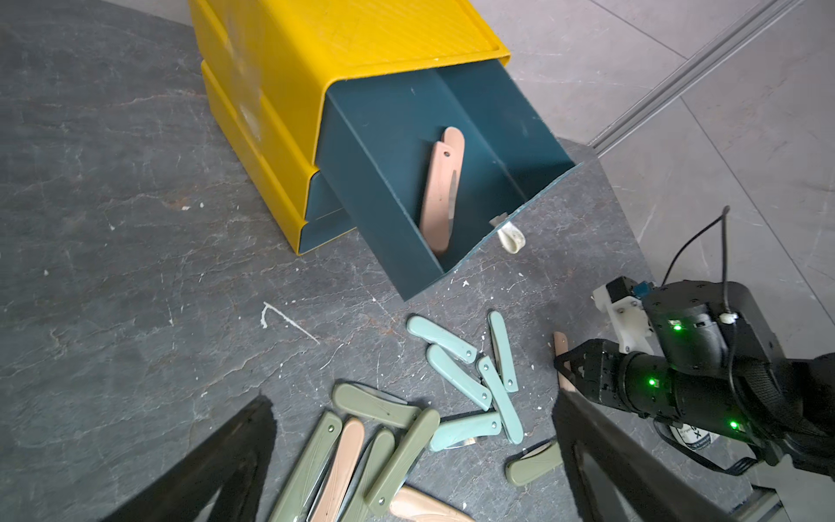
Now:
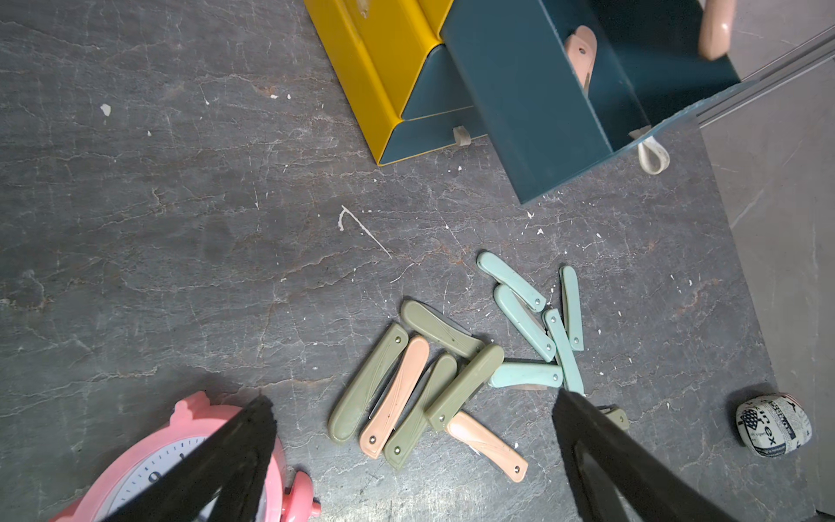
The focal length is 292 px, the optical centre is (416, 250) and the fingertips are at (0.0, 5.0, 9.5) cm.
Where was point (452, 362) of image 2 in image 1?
[389, 437]
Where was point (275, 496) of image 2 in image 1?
out of view
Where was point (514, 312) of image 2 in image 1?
[447, 369]
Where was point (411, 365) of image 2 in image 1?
[347, 452]
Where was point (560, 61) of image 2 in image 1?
[395, 205]
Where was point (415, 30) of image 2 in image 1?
[297, 160]
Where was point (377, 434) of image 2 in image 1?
out of view
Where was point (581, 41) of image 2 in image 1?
[445, 145]
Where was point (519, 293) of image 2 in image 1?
[449, 350]
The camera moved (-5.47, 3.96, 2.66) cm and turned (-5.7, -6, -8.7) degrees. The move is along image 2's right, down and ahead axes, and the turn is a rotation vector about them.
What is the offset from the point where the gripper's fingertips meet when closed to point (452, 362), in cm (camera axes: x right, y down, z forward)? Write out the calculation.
Same point in image 1: (389, 437)
Lens distortion: small
Corrected for the turn = (389, 437) rotated by (5.7, 6, 8.7) degrees = (396, 394)
Parallax in x = 396 − 452 = -56 px
Pixels from centre = 396 − 416 = -20 px
Depth = (focal length × move right − pixels from centre × move ahead) ÷ parallax = (292 × (-5.47) − (-20) × 2.66) ÷ (-56) = (-1597.24 − (-53.2)) ÷ (-56) = -1544.04 ÷ (-56) = 27.6 cm
Right of the camera ≈ 3.4 cm
Down from the camera ≈ 10.0 cm
Offset = (right, down, depth) − fingertips = (3.4, 10.0, 27.6) − (0.0, 5.0, 9.5) = (3.4, 5.0, 18.1) cm
Is that point where the fingertips would close? no
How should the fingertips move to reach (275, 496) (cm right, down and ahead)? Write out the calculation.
Same point in image 1: out of view, so can't triangulate
Depth ≈ 18.5 cm
Right of the camera ≈ -8.9 cm
Down from the camera ≈ 14.6 cm
Offset = (right, down, depth) − fingertips = (-8.9, 14.6, 18.5) − (0.0, 5.0, 9.5) = (-8.9, 9.6, 9.0) cm
Is that point where the fingertips would close? no
